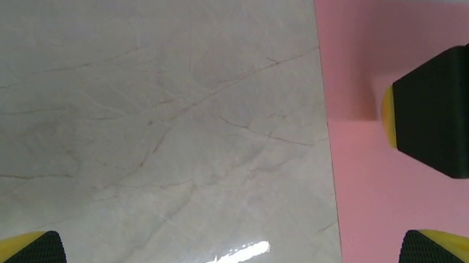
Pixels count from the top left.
wrist-cam fingertip alignment to the pink paper at pixel (375, 40) (metres): right by 0.10, then up by 0.02
forward gap from the gripper tips along the approach axis to the pink paper at pixel (375, 40) (metres): 0.16
